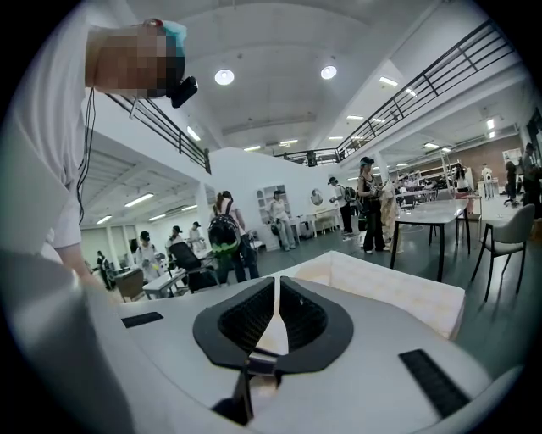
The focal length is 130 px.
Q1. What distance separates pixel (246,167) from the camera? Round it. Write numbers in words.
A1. Three hundred eighty-six centimetres

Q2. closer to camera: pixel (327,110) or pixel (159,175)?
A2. Pixel (159,175)

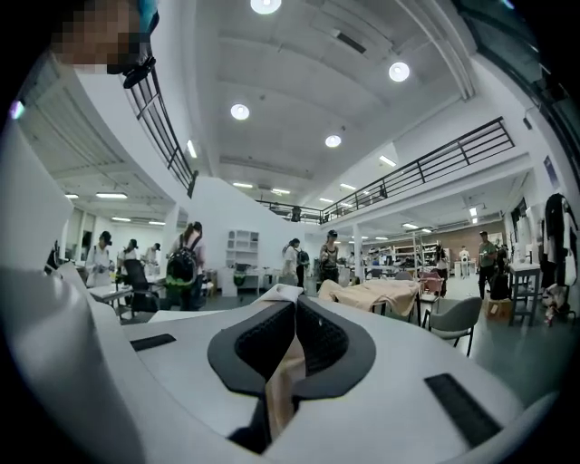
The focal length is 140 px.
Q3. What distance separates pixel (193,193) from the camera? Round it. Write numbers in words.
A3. Three hundred sixty-one centimetres

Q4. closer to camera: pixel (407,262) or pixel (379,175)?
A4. Pixel (407,262)

